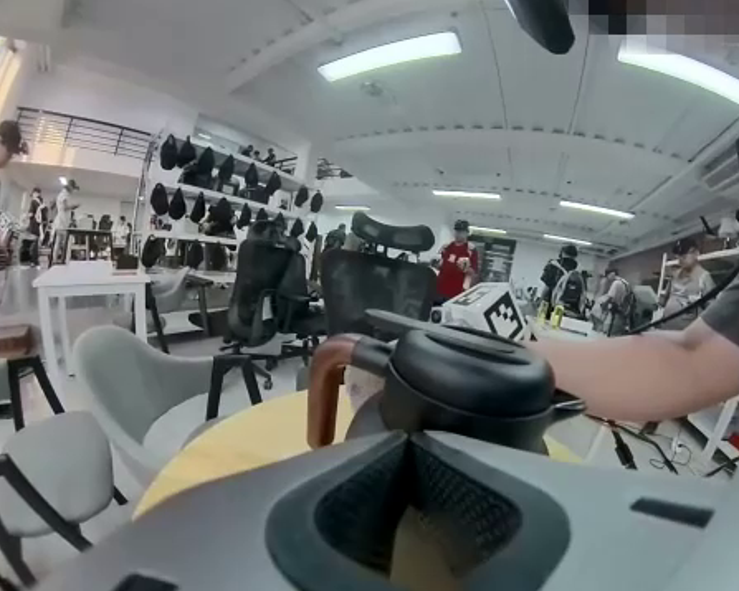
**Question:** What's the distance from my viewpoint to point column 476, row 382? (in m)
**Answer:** 0.097 m

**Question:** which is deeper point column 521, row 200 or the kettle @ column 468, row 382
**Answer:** point column 521, row 200

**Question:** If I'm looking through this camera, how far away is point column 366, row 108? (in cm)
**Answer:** 271.8 cm

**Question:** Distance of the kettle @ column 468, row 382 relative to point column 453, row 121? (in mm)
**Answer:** 3464 mm

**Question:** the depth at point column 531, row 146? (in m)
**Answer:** 2.411 m

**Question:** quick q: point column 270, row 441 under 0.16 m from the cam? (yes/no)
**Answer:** no

